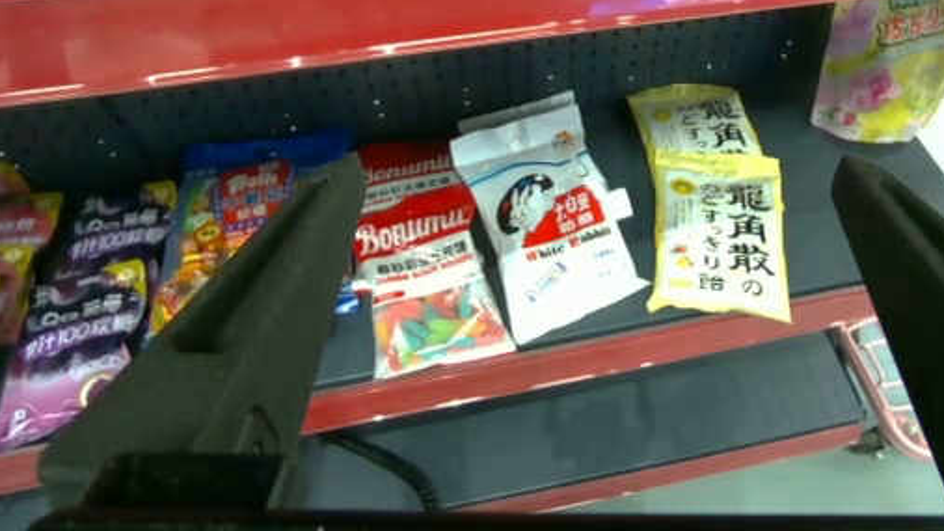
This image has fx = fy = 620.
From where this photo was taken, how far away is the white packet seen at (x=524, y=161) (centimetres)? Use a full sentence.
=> From the viewpoint of this photo, the white packet seen at (x=524, y=161) is 62 cm away.
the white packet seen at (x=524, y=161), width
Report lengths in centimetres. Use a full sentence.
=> Edge to edge, the white packet seen at (x=524, y=161) spans 12 cm.
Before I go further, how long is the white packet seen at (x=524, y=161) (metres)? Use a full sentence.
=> The longest measurement of the white packet seen at (x=524, y=161) is around 0.21 m.
